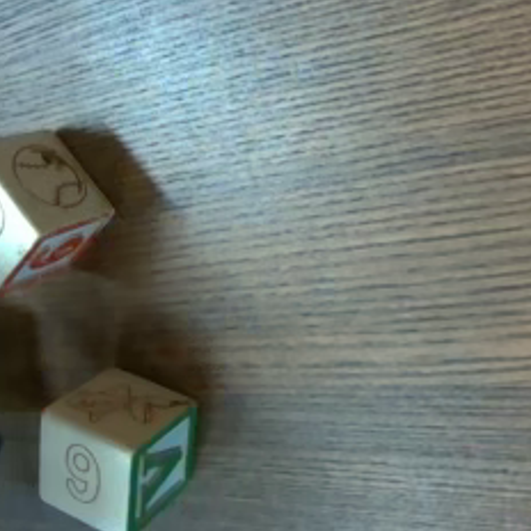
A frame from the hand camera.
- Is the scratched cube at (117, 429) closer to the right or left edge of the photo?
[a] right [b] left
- b
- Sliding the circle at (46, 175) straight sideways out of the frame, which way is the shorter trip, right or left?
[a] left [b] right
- a
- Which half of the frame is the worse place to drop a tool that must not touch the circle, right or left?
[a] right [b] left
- b
